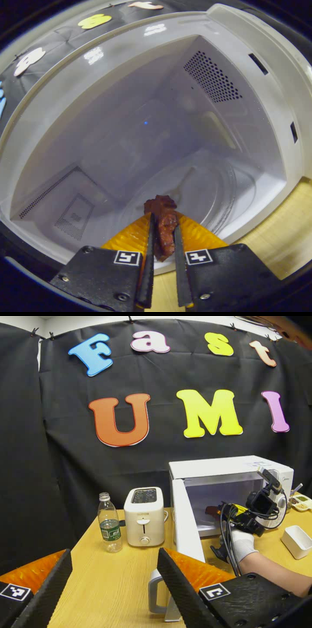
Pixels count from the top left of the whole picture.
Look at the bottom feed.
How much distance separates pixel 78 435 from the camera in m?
0.772

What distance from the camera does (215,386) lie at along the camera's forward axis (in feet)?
2.694

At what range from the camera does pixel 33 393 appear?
2.049 feet

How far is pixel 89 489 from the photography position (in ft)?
2.804

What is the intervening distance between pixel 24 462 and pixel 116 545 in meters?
0.573

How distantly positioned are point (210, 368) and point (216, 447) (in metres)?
0.527

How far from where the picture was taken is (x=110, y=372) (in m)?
0.757

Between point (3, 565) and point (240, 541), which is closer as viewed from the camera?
point (240, 541)

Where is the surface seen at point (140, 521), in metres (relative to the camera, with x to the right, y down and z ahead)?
(-0.040, 0.159, 0.476)

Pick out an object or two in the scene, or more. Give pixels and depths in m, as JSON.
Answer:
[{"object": "single desk", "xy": [104, 598], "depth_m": 0.287}]

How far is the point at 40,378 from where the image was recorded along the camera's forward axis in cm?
66.4

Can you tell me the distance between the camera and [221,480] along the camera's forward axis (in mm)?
457

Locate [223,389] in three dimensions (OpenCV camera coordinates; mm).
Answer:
(402, -515, 825)

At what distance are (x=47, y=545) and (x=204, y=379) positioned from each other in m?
1.306

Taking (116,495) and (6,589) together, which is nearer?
(6,589)

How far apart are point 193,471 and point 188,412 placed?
469mm

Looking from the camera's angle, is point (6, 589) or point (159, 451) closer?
point (6, 589)

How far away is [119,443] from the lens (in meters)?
0.820
